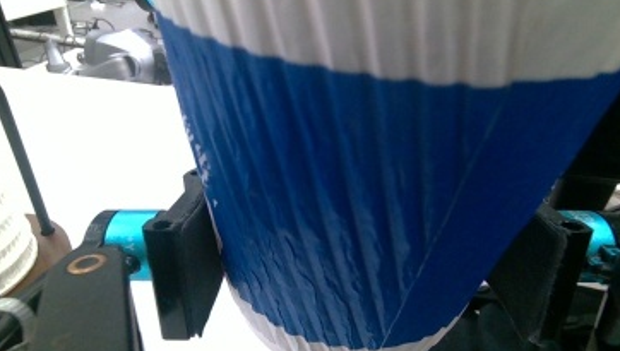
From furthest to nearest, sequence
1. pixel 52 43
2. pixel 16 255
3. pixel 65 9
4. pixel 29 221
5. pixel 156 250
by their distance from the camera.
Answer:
pixel 65 9 → pixel 52 43 → pixel 29 221 → pixel 16 255 → pixel 156 250

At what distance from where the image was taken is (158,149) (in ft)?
1.263

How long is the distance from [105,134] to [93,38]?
1744 millimetres

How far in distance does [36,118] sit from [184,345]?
1.127 feet

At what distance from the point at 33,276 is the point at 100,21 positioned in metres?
3.067

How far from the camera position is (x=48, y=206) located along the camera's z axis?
11.85 inches

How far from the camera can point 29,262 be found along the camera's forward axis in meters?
0.231

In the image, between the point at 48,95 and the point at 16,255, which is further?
the point at 48,95

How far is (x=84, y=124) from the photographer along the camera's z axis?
415mm

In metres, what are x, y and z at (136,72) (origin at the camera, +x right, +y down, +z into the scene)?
(-0.822, -0.487, 1.777)

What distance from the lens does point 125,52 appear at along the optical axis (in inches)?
68.63

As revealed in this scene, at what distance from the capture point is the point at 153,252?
7.3 centimetres

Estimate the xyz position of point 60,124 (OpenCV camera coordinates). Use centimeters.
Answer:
(-27.3, -5.6, 41.1)

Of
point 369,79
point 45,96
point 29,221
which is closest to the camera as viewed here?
point 369,79

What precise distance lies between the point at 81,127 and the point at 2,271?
0.780 ft

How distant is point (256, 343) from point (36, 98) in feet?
1.403

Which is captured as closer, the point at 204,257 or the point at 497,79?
the point at 497,79

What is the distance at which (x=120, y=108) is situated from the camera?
1.488 ft

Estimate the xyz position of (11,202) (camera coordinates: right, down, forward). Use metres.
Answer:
(-0.172, 0.016, 0.214)

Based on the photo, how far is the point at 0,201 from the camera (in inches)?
8.05

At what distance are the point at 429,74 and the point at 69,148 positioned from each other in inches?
16.22

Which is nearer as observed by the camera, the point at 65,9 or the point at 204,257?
the point at 204,257

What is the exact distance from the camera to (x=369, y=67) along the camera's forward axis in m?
0.053
